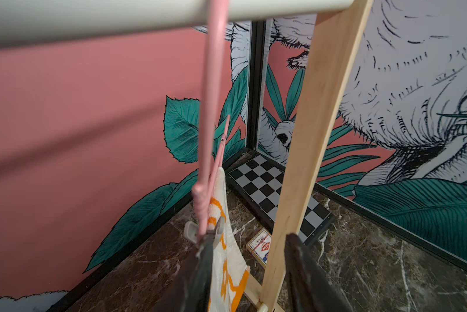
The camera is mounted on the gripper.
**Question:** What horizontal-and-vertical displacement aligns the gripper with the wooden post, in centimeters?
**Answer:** Right: 5.6 cm / up: 8.6 cm.

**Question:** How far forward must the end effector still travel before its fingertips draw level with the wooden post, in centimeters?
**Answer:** Roughly 6.8 cm.

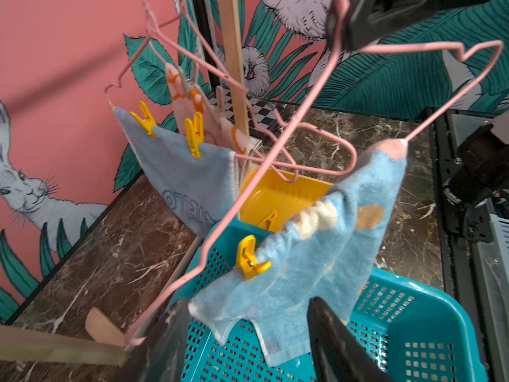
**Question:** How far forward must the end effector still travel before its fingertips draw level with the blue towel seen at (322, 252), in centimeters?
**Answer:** Roughly 9.5 cm.

